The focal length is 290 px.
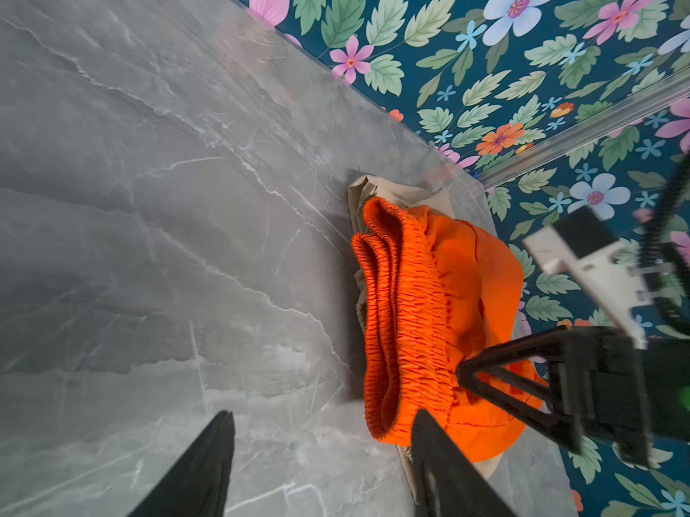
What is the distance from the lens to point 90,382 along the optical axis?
0.127 metres

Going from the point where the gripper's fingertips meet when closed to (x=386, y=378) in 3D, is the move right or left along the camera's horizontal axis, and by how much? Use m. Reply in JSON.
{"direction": "right", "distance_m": 0.036}

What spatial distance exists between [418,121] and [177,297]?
0.491m

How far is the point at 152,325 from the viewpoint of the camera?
0.151m

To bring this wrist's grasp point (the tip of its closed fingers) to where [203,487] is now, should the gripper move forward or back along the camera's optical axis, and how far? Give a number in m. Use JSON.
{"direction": "back", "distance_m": 0.026}

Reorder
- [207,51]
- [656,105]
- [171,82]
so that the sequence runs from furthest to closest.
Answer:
[656,105] → [207,51] → [171,82]

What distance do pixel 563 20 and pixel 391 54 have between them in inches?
9.08

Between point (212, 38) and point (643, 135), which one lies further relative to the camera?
point (643, 135)

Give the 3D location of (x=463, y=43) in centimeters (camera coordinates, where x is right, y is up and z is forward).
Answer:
(16.0, 27.4, 40.8)

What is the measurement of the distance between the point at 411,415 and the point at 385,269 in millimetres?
93

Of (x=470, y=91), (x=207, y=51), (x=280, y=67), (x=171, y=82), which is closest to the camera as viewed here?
(x=171, y=82)

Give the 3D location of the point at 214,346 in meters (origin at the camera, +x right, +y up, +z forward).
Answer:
(-0.080, -0.051, 0.172)

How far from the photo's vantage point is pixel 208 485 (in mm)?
70

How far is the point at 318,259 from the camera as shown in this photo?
25.4cm

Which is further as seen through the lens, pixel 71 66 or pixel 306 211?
pixel 306 211

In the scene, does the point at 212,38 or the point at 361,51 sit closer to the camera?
the point at 212,38

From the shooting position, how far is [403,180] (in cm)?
41.7

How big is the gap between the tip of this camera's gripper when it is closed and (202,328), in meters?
0.111

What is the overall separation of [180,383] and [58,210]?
0.105m

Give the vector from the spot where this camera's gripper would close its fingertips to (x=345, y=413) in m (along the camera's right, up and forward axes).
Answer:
(0.007, -0.063, 0.133)

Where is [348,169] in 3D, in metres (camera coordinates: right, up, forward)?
(0.002, 0.094, 0.329)

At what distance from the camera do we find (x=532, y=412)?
0.633ft

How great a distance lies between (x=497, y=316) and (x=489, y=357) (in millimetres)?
70

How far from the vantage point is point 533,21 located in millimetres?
400

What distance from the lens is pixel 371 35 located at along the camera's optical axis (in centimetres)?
37.1

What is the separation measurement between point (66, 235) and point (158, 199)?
0.050m

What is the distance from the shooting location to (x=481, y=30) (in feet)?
1.302
